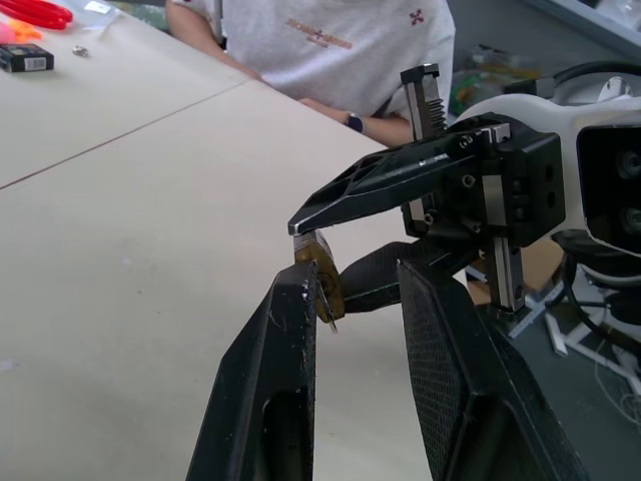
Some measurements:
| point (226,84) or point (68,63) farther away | point (226,84) |
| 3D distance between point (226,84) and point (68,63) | 200mm |
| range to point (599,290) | 278mm |
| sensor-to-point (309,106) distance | 715mm |
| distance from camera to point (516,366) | 62mm |
